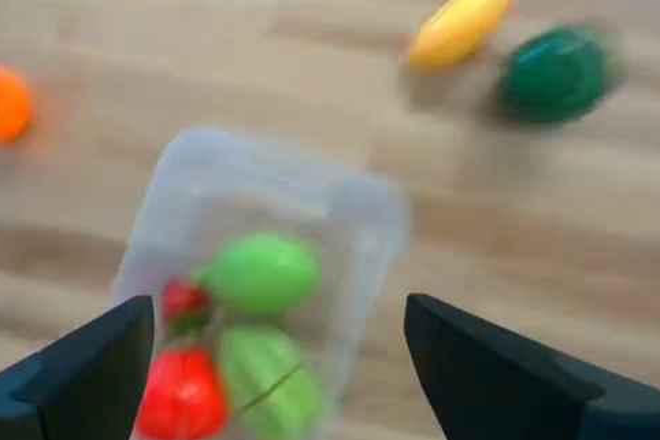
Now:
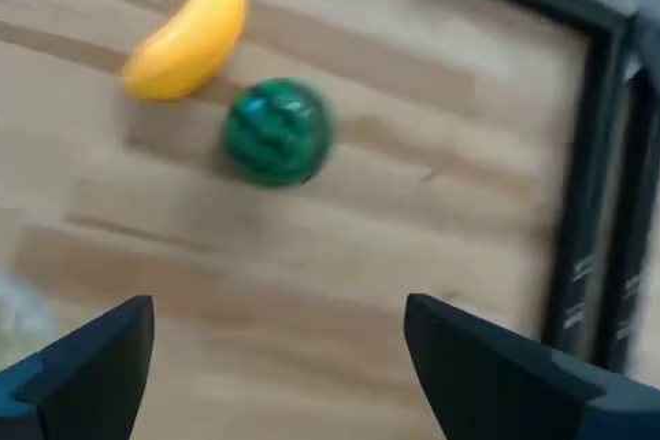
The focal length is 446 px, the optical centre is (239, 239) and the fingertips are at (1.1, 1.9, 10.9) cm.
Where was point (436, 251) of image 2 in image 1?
out of view
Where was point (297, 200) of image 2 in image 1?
[568, 141]
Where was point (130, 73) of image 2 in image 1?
[415, 48]
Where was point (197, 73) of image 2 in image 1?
[471, 40]
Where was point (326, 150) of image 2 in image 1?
[608, 83]
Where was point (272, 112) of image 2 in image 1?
[553, 55]
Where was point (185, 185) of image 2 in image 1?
[461, 137]
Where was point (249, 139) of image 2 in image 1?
[531, 82]
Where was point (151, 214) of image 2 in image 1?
[433, 163]
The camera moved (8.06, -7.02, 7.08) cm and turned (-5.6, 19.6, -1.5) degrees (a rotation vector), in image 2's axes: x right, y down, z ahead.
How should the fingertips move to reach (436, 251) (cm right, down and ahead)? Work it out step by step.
In image 1: out of view, so can't triangulate
Depth by eye ~ 32.0 cm
Right of the camera = (x - centre x) * depth / focal length = (436 - 239) * 32.0 / 446 = 14.1 cm
Down from the camera = (y - centre y) * depth / focal length = (251 - 239) * 32.0 / 446 = 0.9 cm
Offset = (right, down, depth) - fingertips = (14.1, 0.9, 32.0) - (1.1, 1.9, 10.9) = (13.0, -1.0, 21.1) cm
Is that point where the fingertips would close? no
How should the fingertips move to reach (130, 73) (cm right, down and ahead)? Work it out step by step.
In image 1: (415, 48)
Lens distortion: small
Without the rotation = (415, 48) rotated by (5.6, -19.6, 1.5) degrees = (263, 13)
Parallax in x = 263 - 130 = 133 px
Pixels from centre = 263 - 239 = 24 px
Depth = (focal length * move right - pixels from centre * move ahead) / parallax = (446 * 8.06 - 24 * 7.08) / 133 = (3594.76 - 169.92) / 133 = 3424.84 / 133 = 25.8 cm
Right of the camera = (x - centre x) * depth / focal length = (130 - 239) * 25.8 / 446 = -6.3 cm
Down from the camera = (y - centre y) * depth / focal length = (73 - 239) * 25.8 / 446 = -9.6 cm
Offset = (right, down, depth) - fingertips = (-6.3, -9.6, 25.8) - (1.1, 1.9, 10.9) = (-7.4, -11.5, 14.9) cm
Is that point where the fingertips would close? no
